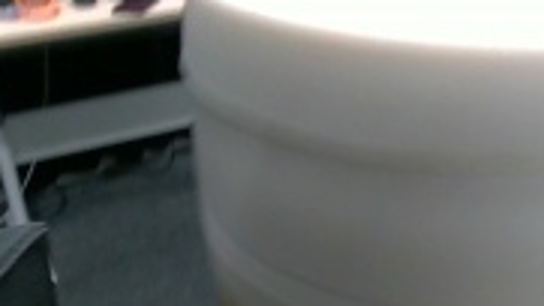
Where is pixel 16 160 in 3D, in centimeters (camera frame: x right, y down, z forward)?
(-68.8, 2.3, 178.2)

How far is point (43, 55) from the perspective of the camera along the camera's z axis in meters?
1.851

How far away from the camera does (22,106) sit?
188.4 centimetres

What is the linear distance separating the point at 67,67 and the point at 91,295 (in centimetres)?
66.2

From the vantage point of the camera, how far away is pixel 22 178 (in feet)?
6.302

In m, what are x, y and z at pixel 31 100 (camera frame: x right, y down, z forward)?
(-0.679, -0.145, 1.886)

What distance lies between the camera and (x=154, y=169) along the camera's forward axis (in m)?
2.251

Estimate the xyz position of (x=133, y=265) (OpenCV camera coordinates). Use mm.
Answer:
(-375, 308, 1762)

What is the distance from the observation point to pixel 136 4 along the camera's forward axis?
150.4 cm

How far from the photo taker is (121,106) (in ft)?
6.239

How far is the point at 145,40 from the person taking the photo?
77.54 inches

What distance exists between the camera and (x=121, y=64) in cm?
195.8

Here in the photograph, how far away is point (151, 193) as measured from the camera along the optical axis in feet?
6.894
